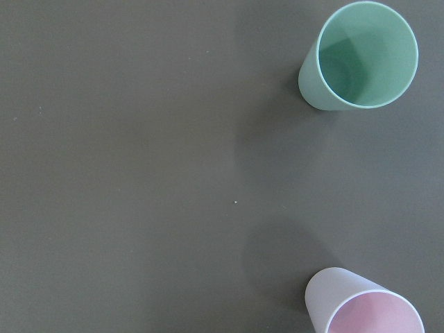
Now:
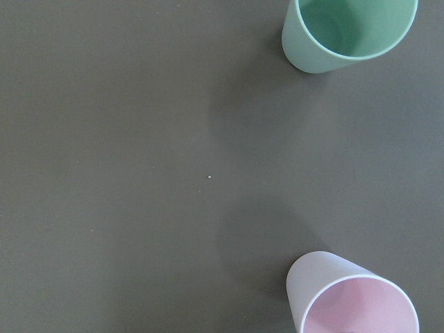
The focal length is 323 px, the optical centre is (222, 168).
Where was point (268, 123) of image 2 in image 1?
[287, 154]
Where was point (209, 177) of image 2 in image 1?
[236, 202]
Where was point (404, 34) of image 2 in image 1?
[407, 87]
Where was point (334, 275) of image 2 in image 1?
[350, 290]
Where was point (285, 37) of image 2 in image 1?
[303, 82]
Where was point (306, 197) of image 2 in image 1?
[321, 219]
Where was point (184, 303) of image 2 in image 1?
[214, 315]
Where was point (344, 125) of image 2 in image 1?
[353, 155]
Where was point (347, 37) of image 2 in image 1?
[356, 79]
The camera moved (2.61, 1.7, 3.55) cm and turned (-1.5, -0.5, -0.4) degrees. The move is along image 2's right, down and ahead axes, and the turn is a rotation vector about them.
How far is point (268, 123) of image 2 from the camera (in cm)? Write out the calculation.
In image 1: (287, 154)
Lens distortion: small
Without the rotation = (287, 154) rotated by (1.5, 0.5, 0.4) degrees = (290, 146)
Parallax in y = 146 - 123 = 23 px
Pixels from centre = 146 - 168 = -22 px
Depth = (focal length * move down - pixels from centre * move ahead) / parallax = (323 * 1.7 - (-22) * 3.55) / 23 = (549.1 - (-78.1)) / 23 = 627.2 / 23 = 27.3 cm
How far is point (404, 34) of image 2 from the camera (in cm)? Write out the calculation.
In image 1: (407, 87)
Lens distortion: small
Without the rotation = (407, 87) rotated by (1.5, 0.5, 0.4) degrees = (413, 79)
Parallax in y = 79 - 34 = 45 px
Pixels from centre = 79 - 168 = -89 px
Depth = (focal length * move down - pixels from centre * move ahead) / parallax = (323 * 1.7 - (-89) * 3.55) / 45 = (549.1 - (-315.95)) / 45 = 865.05 / 45 = 19.2 cm
